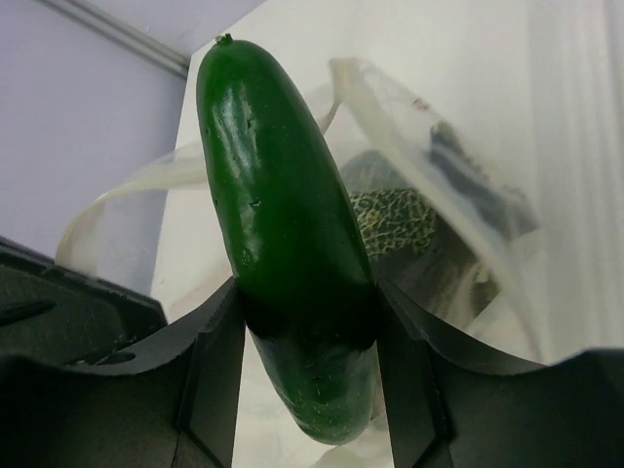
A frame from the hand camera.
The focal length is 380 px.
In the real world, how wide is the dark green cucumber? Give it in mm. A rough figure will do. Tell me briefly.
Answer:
41 mm wide.
